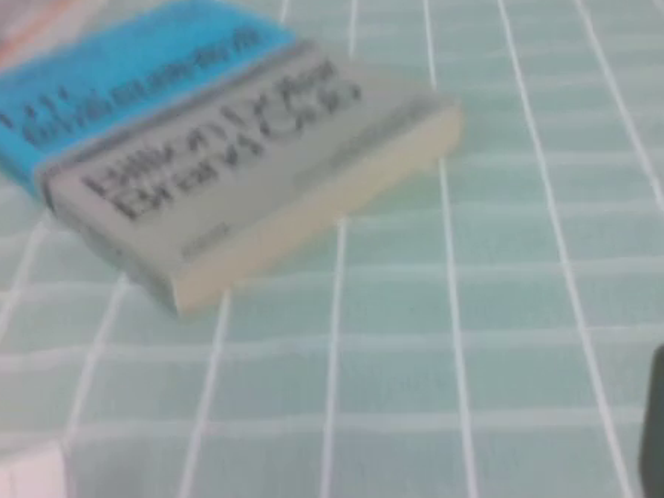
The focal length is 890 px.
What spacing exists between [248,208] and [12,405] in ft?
0.388

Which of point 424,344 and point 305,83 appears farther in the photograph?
point 305,83

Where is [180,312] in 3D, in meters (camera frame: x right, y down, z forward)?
(-0.060, 0.026, 0.361)

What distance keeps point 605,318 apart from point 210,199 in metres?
0.169

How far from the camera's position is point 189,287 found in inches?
14.07

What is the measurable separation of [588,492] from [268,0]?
1.364ft

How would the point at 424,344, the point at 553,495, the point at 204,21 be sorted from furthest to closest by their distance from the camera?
the point at 204,21, the point at 424,344, the point at 553,495

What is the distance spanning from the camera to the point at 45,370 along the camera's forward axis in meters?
0.348

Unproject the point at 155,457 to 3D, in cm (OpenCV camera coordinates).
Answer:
(-6.0, 7.1, 30.7)

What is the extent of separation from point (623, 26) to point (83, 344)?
34.6cm

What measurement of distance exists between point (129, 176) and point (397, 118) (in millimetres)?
125

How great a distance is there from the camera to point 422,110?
0.416m

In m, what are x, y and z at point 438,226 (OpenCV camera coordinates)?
(0.046, -0.010, 0.386)

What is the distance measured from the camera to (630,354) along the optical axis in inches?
12.46

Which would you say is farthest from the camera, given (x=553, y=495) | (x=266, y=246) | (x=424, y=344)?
(x=266, y=246)

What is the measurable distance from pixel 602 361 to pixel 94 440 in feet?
0.590

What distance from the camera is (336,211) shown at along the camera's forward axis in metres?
0.393

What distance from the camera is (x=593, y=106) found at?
448mm

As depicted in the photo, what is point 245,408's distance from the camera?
31.9cm

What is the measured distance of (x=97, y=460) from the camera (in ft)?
1.015

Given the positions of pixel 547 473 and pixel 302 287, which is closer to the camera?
pixel 547 473

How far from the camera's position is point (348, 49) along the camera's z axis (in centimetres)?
52.5

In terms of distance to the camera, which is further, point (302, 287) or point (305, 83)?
point (305, 83)
